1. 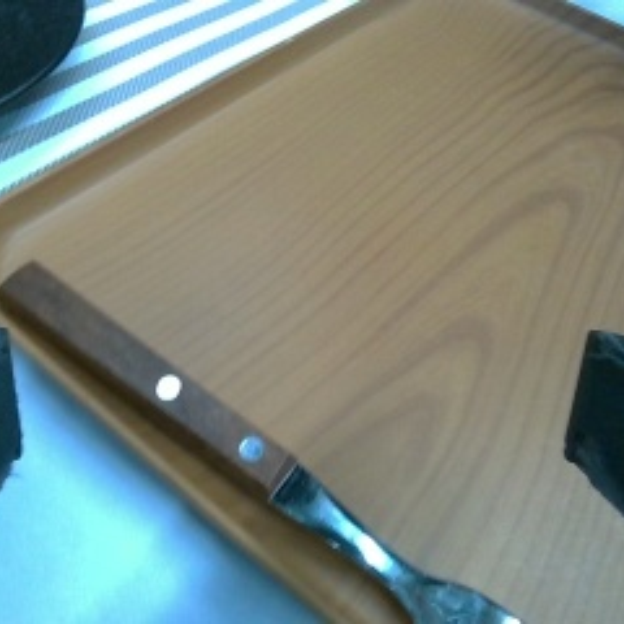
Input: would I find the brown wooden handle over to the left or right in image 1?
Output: left
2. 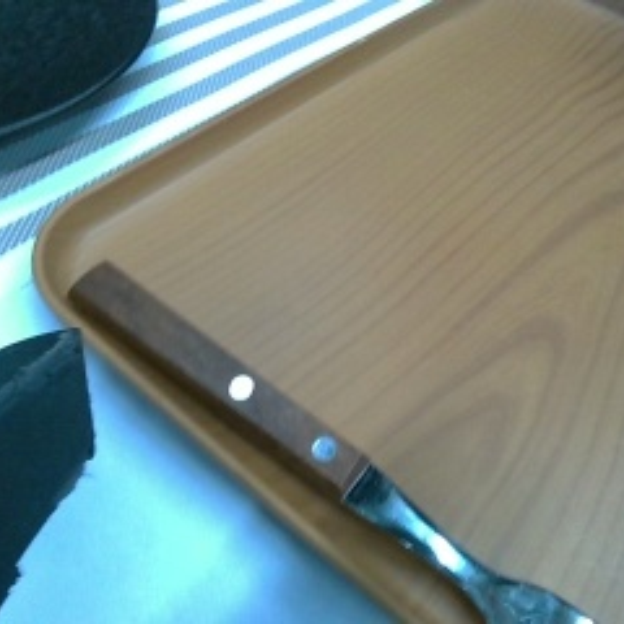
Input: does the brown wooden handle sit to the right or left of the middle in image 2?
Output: left
